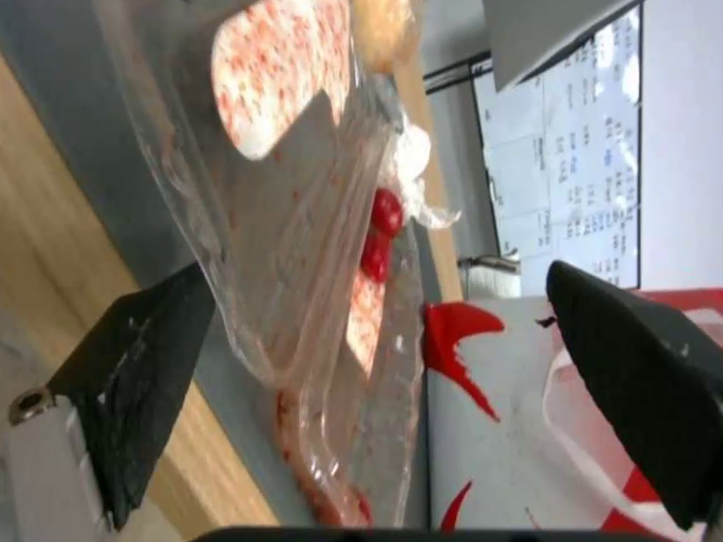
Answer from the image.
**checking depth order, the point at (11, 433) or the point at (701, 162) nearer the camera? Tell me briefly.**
Closer: the point at (11, 433)

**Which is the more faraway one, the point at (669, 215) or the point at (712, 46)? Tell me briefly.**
the point at (669, 215)

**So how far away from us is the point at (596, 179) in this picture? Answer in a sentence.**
The depth is 8.9 feet.

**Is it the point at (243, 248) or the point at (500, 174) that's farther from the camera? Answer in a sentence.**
I'd go with the point at (500, 174).

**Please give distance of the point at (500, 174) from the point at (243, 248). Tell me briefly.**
Around 10.3 feet, point to point.

